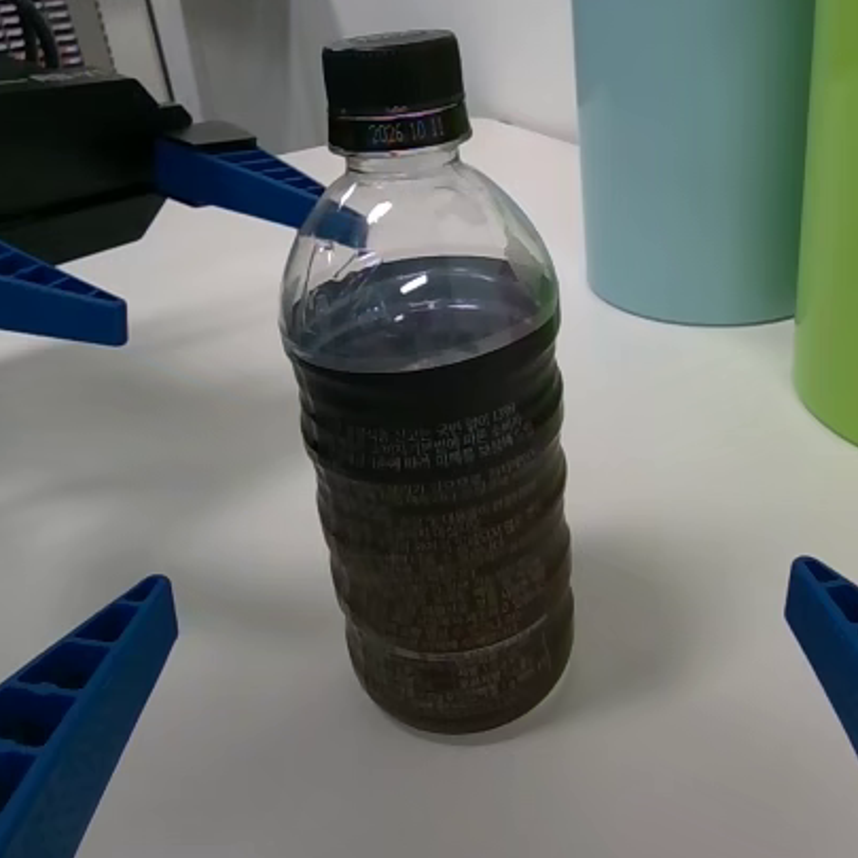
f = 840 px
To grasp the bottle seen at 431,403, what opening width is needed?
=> Maybe 6.3 centimeters.
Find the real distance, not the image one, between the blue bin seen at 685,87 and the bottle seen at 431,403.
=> Estimated: 27.0 centimeters.
